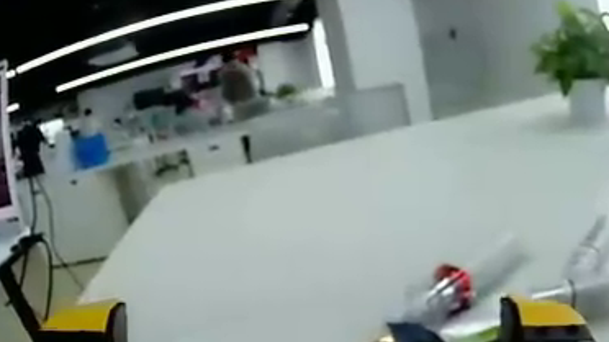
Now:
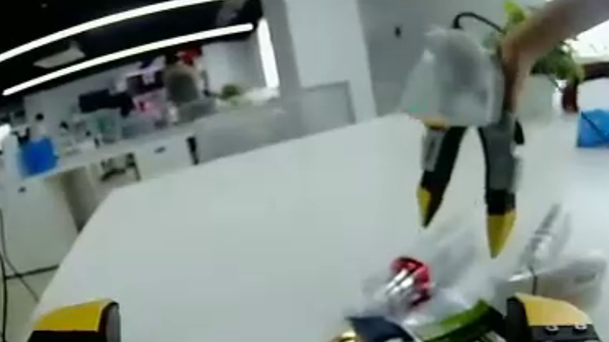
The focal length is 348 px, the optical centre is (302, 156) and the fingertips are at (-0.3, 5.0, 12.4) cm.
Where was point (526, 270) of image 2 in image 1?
[566, 284]
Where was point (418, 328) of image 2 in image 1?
[454, 337]
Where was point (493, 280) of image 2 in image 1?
[534, 293]
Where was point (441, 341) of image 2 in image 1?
out of view
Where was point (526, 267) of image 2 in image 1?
[566, 281]
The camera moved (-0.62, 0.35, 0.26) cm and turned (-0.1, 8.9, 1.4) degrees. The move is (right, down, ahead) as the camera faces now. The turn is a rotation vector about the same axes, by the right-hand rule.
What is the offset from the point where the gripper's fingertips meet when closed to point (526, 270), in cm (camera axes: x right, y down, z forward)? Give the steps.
In image 1: (566, 284)
Lens distortion: too large to triangulate
Depth ~ 25.2 cm
Right of the camera ~ 19.9 cm
Down from the camera ~ 10.2 cm
From the fingertips = (right, down, depth) - fingertips = (19.9, 10.2, 25.2) - (-0.3, 5.0, 12.4) = (20.2, 5.2, 12.8) cm
Between the fingers? no
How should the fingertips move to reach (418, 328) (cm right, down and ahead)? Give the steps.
In image 1: (454, 337)
Lens distortion: too large to triangulate
Depth ~ 25.9 cm
Right of the camera ~ 9.8 cm
Down from the camera ~ 14.6 cm
From the fingertips = (right, down, depth) - fingertips = (9.8, 14.6, 25.9) - (-0.3, 5.0, 12.4) = (10.1, 9.6, 13.5) cm
Between the fingers? no
